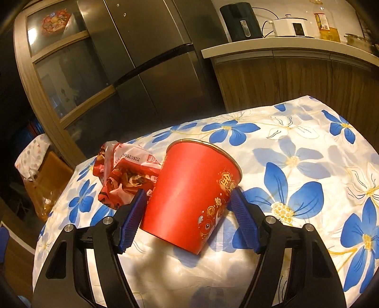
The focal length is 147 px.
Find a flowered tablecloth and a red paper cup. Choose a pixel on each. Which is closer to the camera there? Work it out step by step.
Flowered tablecloth: pixel (296, 147), depth ≈ 16.2 cm
Red paper cup: pixel (189, 196), depth ≈ 9.7 cm
Depths: 9.7 < 16.2
Closer: red paper cup
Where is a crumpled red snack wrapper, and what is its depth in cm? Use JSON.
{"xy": [125, 175], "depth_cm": 14.1}
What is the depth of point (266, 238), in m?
0.061
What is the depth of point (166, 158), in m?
0.130
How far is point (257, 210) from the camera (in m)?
0.082
